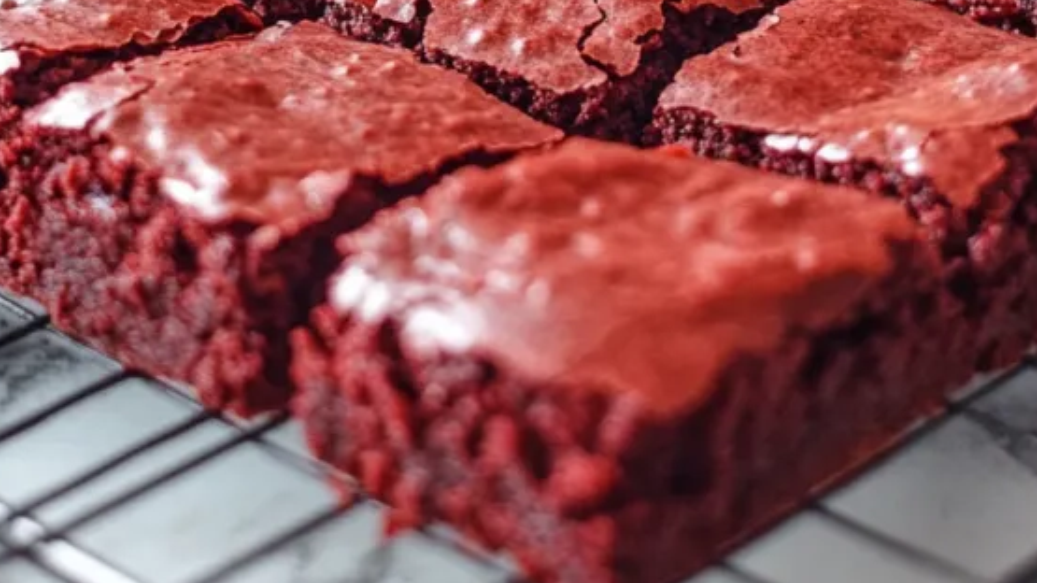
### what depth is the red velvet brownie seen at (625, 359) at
36.4 cm

